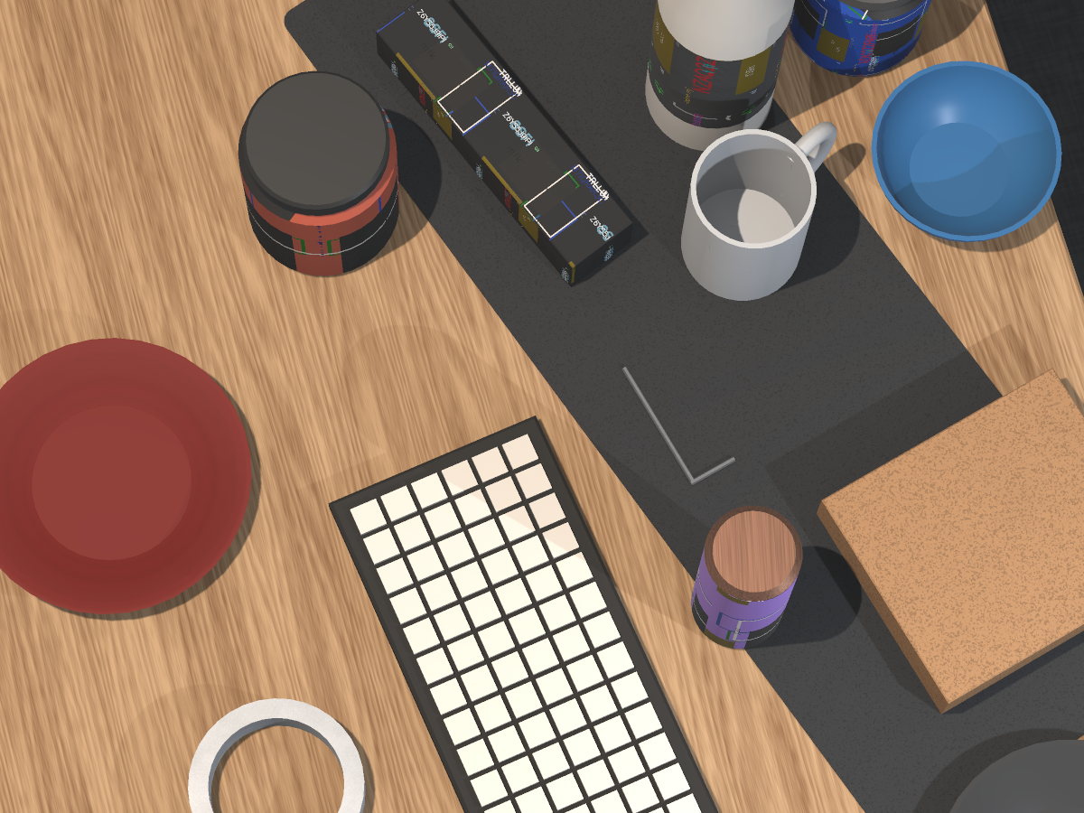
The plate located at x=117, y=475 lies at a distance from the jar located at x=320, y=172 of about 22 cm.
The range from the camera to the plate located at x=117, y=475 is 211 cm.
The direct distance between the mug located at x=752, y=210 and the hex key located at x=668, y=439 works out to 15 cm.
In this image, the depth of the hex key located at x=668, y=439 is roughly 212 cm.
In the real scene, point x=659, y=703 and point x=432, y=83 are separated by 39 cm, point to point.
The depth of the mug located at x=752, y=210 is 216 cm.
